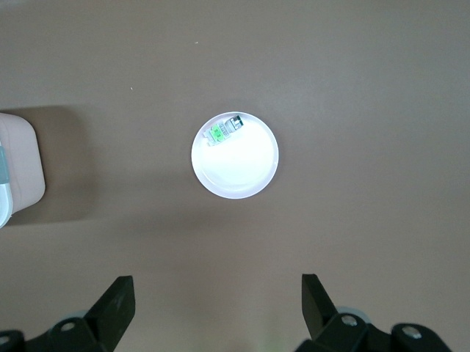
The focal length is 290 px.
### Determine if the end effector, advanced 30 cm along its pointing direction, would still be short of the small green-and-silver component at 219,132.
yes

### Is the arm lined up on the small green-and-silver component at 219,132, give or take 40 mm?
no

